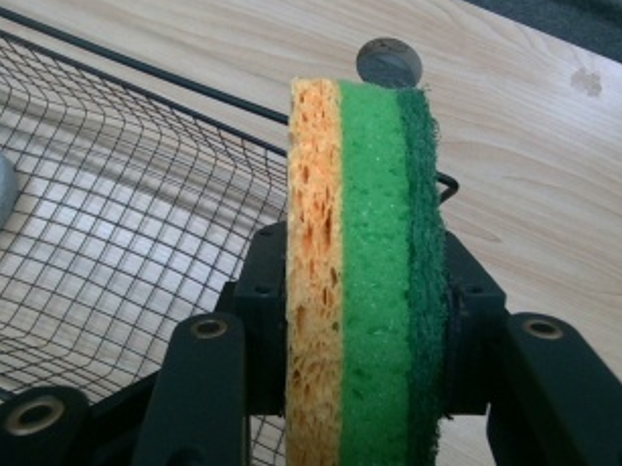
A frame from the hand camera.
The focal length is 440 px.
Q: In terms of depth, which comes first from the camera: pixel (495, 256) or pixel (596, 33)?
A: pixel (495, 256)
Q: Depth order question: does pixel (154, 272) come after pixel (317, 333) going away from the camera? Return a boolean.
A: True
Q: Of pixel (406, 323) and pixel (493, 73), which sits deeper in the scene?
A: pixel (493, 73)
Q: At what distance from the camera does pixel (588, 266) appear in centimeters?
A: 29.2
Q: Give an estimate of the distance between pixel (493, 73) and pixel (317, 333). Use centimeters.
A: 32.3
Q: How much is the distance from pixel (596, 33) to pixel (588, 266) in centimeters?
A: 107.6
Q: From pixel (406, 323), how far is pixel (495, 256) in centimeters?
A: 24.7
